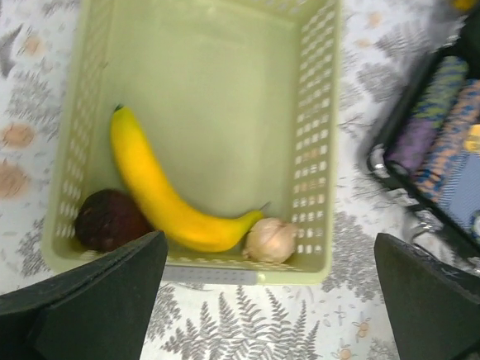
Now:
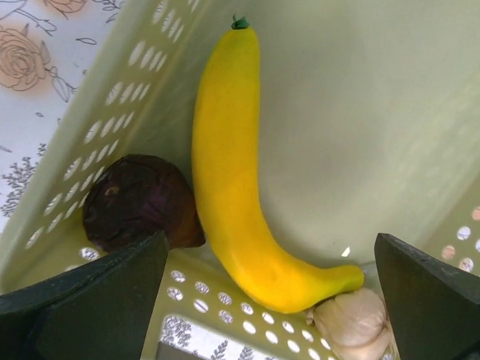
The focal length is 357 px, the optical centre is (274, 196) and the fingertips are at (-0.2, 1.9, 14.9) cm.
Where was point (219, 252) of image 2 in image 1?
[165, 229]
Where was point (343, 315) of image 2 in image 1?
[256, 232]
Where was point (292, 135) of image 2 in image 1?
[179, 156]
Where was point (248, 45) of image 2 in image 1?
[127, 113]
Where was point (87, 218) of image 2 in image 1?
[79, 231]
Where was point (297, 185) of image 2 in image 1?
[196, 181]
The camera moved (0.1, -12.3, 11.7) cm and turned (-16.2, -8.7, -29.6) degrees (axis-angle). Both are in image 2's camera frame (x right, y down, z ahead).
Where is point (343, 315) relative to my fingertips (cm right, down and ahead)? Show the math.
Match in image 1: (256, 232)
Lens distortion: small
With the camera's turn undone = (256, 232) rotated by (16.2, 8.7, 29.6) degrees = (319, 135)
Shift in y = 135 - 315 = -180 px
Pixels from centre = 135 - 196 = -61 px
Depth = (focal length * move down - pixels from centre * move ahead) / shift = (357 * (-12.3) - (-61) * 11.7) / (-180) = (-4391.1 - (-713.7)) / (-180) = -3677.4 / (-180) = 20.4 cm
Right of the camera = (x - centre x) * depth / focal length = (343 - 274) * 20.4 / 357 = 3.9 cm
Down from the camera = (y - centre y) * depth / focal length = (315 - 196) * 20.4 / 357 = 6.8 cm
From the fingertips = (right, down, depth) - fingertips = (3.9, 6.8, 20.4) - (-0.2, 1.9, 14.9) = (4.1, 4.9, 5.5) cm
Between the fingers? no
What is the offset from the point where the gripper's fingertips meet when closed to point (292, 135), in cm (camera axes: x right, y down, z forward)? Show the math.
Match in image 1: (179, 156)
Lens distortion: small
With the camera's turn undone = (179, 156) rotated by (16.2, 8.7, 29.6) degrees = (288, 22)
Shift in y = 22 - 135 = -113 px
Pixels from centre = 22 - 196 = -174 px
Depth = (focal length * move down - pixels from centre * move ahead) / shift = (357 * (-12.3) - (-174) * 11.7) / (-113) = (-4391.1 - (-2035.8)) / (-113) = -2355.3 / (-113) = 20.8 cm
Right of the camera = (x - centre x) * depth / focal length = (292 - 274) * 20.8 / 357 = 1.0 cm
Down from the camera = (y - centre y) * depth / focal length = (135 - 196) * 20.8 / 357 = -3.6 cm
From the fingertips = (right, down, depth) - fingertips = (1.0, -3.6, 20.8) - (-0.2, 1.9, 14.9) = (1.2, -5.5, 5.9) cm
Between the fingers? no
